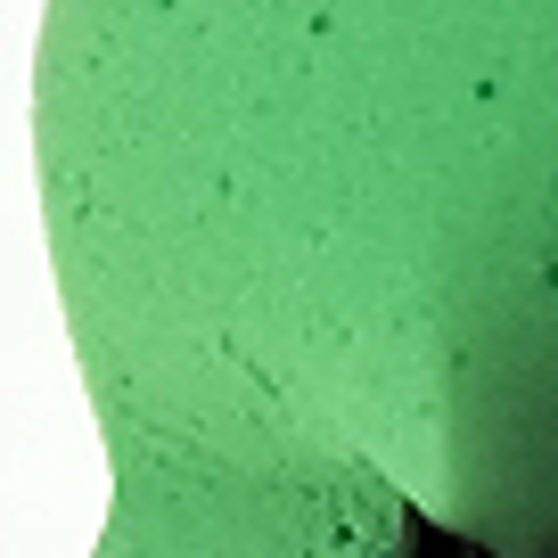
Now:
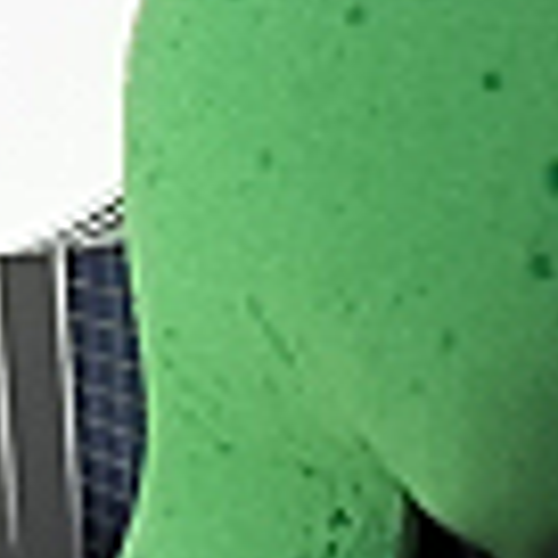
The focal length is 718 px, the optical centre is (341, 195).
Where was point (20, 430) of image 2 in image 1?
out of view
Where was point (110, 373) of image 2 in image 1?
out of view
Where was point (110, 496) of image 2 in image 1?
out of view
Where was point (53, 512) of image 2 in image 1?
out of view
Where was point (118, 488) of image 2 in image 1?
out of view
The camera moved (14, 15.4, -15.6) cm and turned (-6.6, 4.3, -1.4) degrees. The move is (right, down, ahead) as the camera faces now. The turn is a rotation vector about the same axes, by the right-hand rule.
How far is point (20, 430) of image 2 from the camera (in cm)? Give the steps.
Match in image 1: out of view, so can't triangulate
Estimated depth ~ 99.8 cm
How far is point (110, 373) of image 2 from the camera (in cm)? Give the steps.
Match in image 1: out of view, so can't triangulate
Estimated depth ~ 98.6 cm
